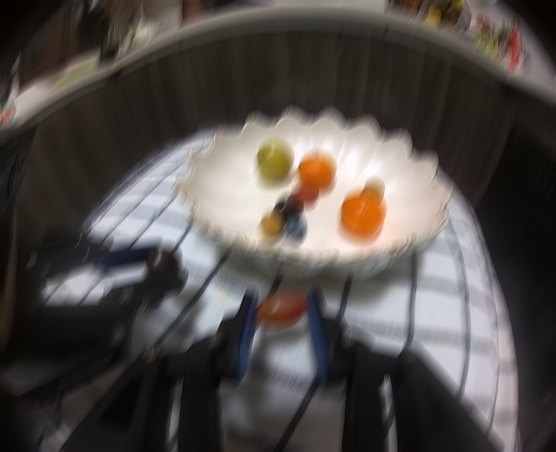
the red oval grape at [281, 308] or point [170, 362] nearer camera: point [170, 362]
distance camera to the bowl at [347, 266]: 12.7 cm
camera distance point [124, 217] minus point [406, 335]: 11.0 cm
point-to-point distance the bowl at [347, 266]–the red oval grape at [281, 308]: 4.8 cm
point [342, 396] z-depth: 11.3 cm
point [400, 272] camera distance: 17.9 cm
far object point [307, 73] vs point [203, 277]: point [307, 73]
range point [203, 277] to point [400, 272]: 18.5 cm
